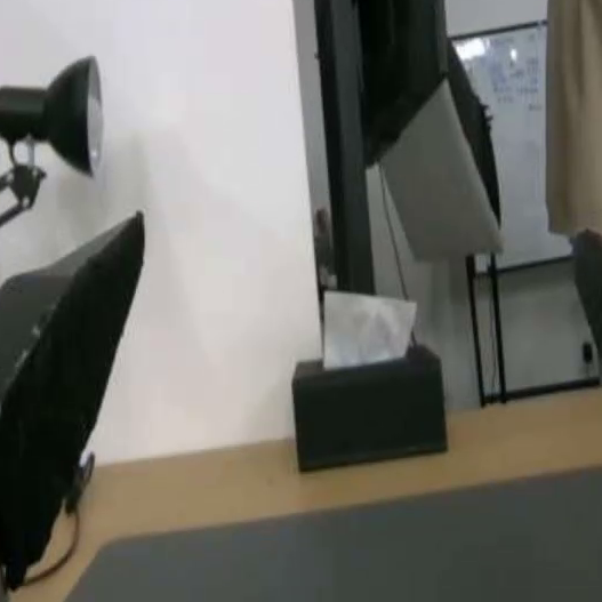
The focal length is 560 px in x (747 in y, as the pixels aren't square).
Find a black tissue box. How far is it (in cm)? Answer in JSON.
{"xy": [377, 411], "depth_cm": 72.5}
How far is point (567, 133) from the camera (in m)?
1.420
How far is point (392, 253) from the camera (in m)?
3.147
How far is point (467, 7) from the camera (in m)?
3.139
